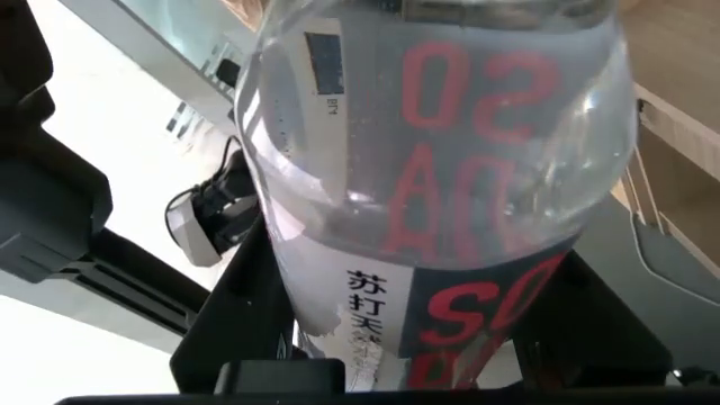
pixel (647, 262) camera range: 104.1 centimetres
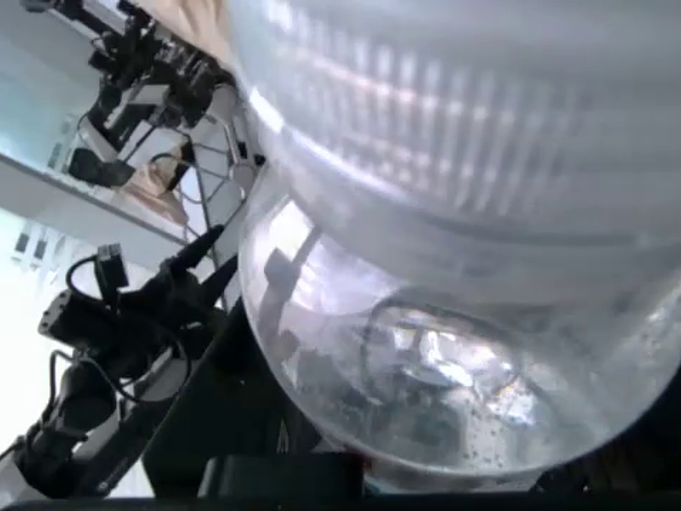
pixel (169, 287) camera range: 49.1 centimetres
